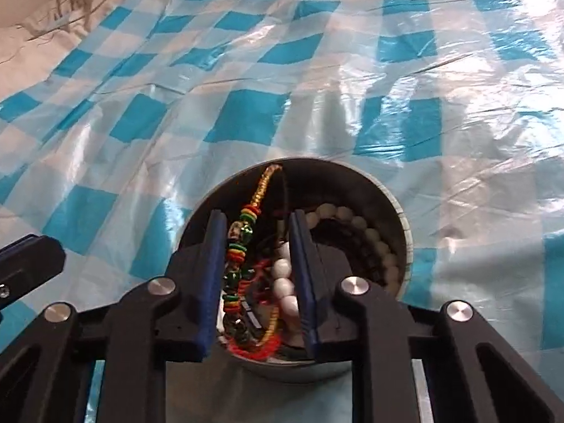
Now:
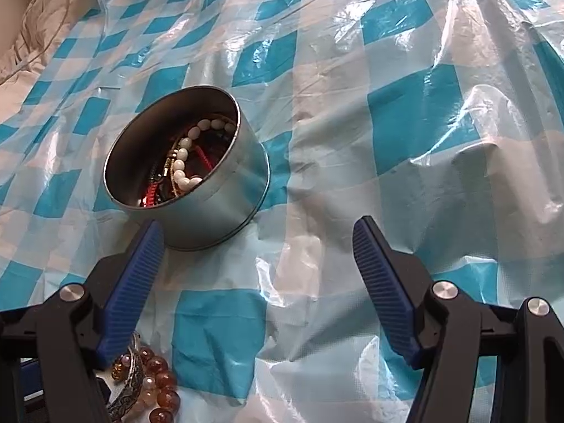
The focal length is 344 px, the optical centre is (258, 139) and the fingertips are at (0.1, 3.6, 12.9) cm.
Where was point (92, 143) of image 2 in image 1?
[137, 165]
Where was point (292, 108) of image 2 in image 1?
[439, 217]
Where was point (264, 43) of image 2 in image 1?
[395, 100]
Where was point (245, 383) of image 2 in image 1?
out of view
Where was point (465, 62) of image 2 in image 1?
out of view
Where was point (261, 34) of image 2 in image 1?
[389, 85]
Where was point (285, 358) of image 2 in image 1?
out of view
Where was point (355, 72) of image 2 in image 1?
[520, 192]
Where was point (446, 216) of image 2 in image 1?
out of view
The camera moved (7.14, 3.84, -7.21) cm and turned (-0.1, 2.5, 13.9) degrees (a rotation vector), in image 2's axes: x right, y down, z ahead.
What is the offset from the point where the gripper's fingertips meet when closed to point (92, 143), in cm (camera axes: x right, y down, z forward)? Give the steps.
In image 1: (137, 165)
Lens distortion: large, but it mostly cancels out here
With the camera's turn undone = (137, 165) rotated by (0.1, -2.5, -13.9) degrees = (130, 195)
Shift in y = 195 − 143 = 52 px
Pixels from centre = 195 − 139 = 56 px
Depth = (focal length × move down − pixels from centre × move ahead) ÷ shift = (344 × 3.84 − 56 × (-7.21)) ÷ 52 = (1320.96 − (-403.76)) ÷ 52 = 1724.72 ÷ 52 = 33.2 cm
Right of the camera ≈ -17.6 cm
Down from the camera ≈ 0.4 cm
From the fingertips = (right, down, depth) − fingertips = (-17.6, 0.4, 33.2) − (0.1, 3.6, 12.9) = (-17.7, -3.2, 20.3) cm
Would closing now pinch that exact spot? no
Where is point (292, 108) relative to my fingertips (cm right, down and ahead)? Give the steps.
In image 1: (439, 217)
Lens distortion: too large to triangulate
Depth ≈ 23.3 cm
Right of the camera = (x − centre x) × depth ÷ focal length = (292 − 258) × 23.3 ÷ 344 = 2.3 cm
Down from the camera = (y − centre y) × depth ÷ focal length = (108 − 139) × 23.3 ÷ 344 = -2.1 cm
From the fingertips = (right, down, depth) − fingertips = (2.3, -2.1, 23.3) − (0.1, 3.6, 12.9) = (2.2, -5.7, 10.4) cm
Would closing now pinch that exact spot? no
